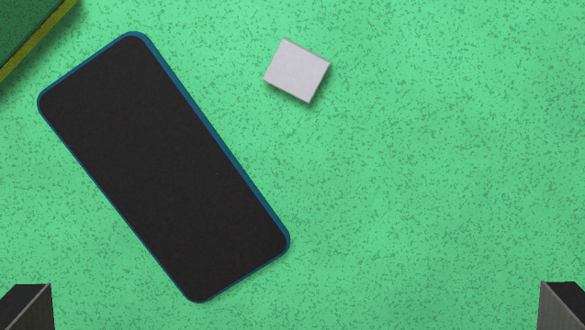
[request] Checking: how far is the block near column 296, row 70 from the spot at pixel column 16, row 90?
[reply] 0.16 m.
[request] What's the distance from my viewpoint to the phone near column 163, row 167?
[reply] 0.38 m.
[request] How far off is the block near column 296, row 70 from whoever took this picture?
[reply] 0.36 m.
[request] How far into the scene is the spot at pixel column 396, row 203, counting from the camera?
[reply] 0.39 m.
[request] How far away does the spot at pixel column 480, row 34 sit from the point where this was shot?
[reply] 0.36 m.
[request] Please estimate how far the phone near column 163, row 167 lies from the spot at pixel column 545, row 198.
[reply] 0.23 m.
